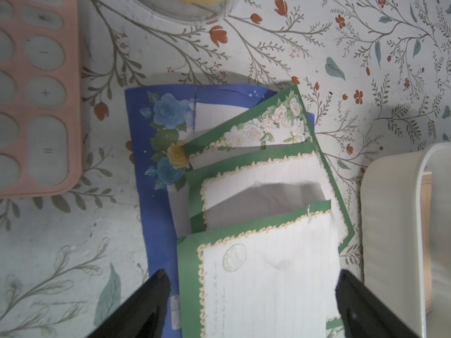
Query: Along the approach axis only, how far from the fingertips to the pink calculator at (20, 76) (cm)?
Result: 5.0 cm
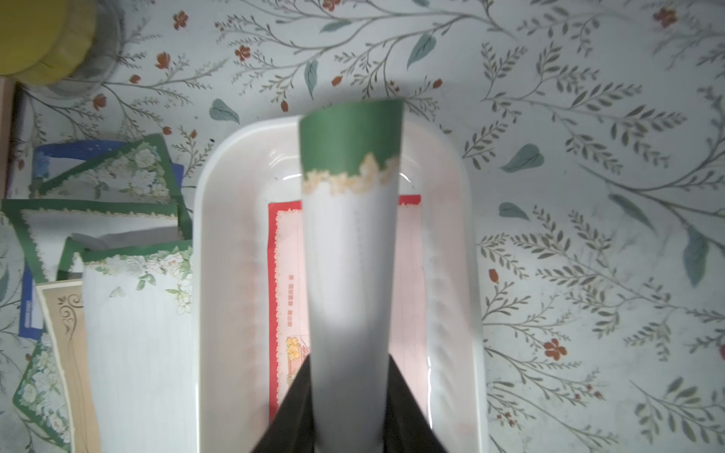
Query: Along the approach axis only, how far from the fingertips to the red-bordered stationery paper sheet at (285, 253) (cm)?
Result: 11.6 cm
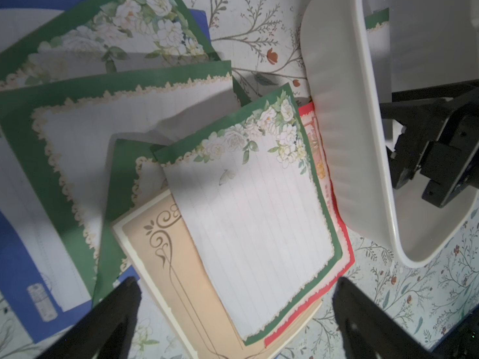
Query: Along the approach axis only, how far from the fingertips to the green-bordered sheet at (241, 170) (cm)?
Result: 7.2 cm
